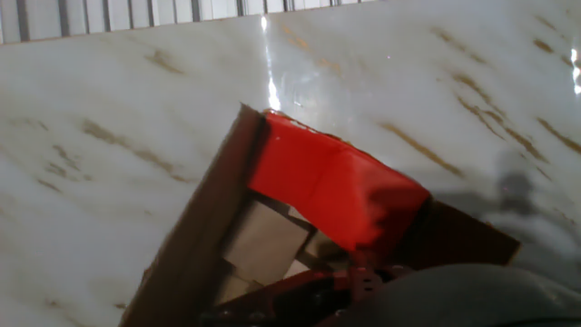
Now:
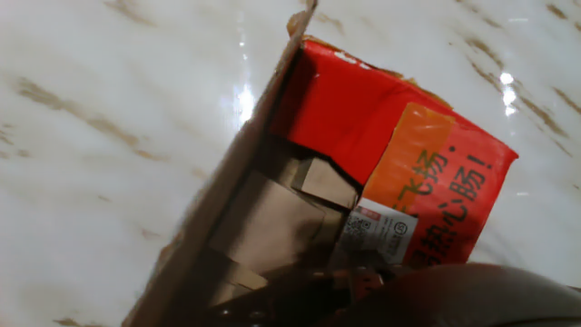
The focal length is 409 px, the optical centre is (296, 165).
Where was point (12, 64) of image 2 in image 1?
[77, 108]
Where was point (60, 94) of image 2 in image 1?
[114, 131]
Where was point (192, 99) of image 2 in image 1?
[214, 133]
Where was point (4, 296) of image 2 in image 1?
[76, 286]
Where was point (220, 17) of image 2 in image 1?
[236, 65]
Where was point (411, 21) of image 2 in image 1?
[402, 61]
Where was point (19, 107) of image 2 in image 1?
[84, 142]
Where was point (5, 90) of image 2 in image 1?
[74, 128]
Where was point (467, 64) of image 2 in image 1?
[453, 98]
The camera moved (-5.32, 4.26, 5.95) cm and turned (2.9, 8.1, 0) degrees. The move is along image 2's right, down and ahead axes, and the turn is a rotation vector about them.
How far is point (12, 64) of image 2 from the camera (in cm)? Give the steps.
Same point in image 1: (77, 108)
Lens distortion: small
With the camera's turn undone = (77, 108) rotated by (-2.9, -8.1, 0) degrees = (-2, 125)
Shift in y = 125 - 64 = 61 px
Pixels from centre = 125 - 165 = -40 px
Depth = (focal length * move down - pixels from centre * move ahead) / shift = (409 * 4.26 - (-40) * 5.95) / 61 = (1742.34 - (-238)) / 61 = 1980.34 / 61 = 32.5 cm
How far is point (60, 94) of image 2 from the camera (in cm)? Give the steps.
Same point in image 1: (114, 131)
Lens distortion: small
With the camera's turn undone = (114, 131) rotated by (-2.9, -8.1, 0) degrees = (40, 150)
Shift in y = 150 - 94 = 56 px
Pixels from centre = 150 - 165 = -15 px
Depth = (focal length * move down - pixels from centre * move ahead) / shift = (409 * 4.26 - (-15) * 5.95) / 56 = (1742.34 - (-89.25)) / 56 = 1831.59 / 56 = 32.7 cm
